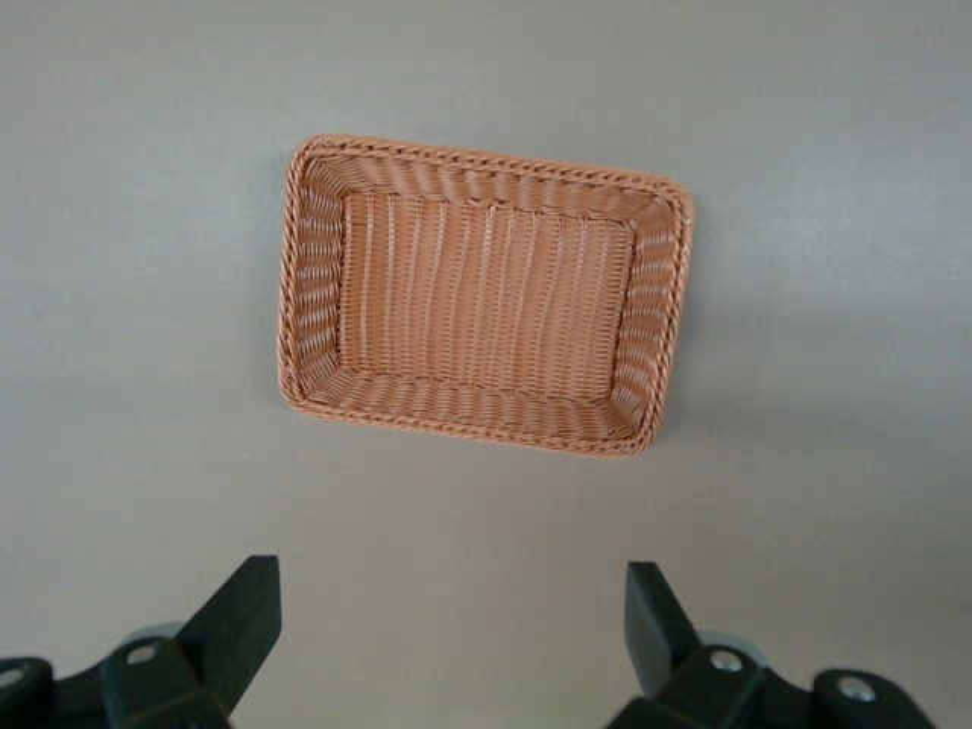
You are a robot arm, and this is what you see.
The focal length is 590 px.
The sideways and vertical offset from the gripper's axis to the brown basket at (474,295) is 6 millimeters to the left and 99 millimeters up.
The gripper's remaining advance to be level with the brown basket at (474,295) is 411 millimeters.
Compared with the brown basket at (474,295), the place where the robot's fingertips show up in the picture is lower.
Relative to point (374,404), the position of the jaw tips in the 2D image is lower.
